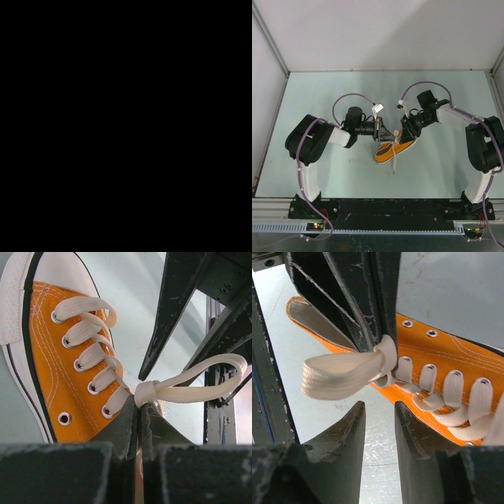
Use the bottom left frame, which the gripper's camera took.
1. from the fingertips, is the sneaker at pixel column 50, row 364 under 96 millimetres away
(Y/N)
Y.
